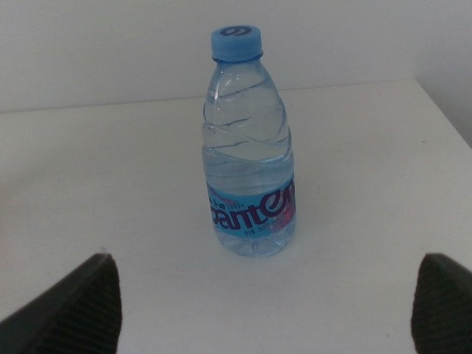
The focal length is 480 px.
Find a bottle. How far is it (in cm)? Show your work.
Location: (247, 135)
Edge pixels: (235, 25), (257, 255)
Apparent size = √((257 − 235)² + (255 − 25)²) = 231 px
True size ≈ 16.5 cm
Depth = focal length × true size ÷ apparent size = 480 × 16.5 ÷ 231 = 34.3 cm
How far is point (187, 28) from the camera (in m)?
0.60
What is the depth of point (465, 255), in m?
0.35
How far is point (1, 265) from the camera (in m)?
0.38
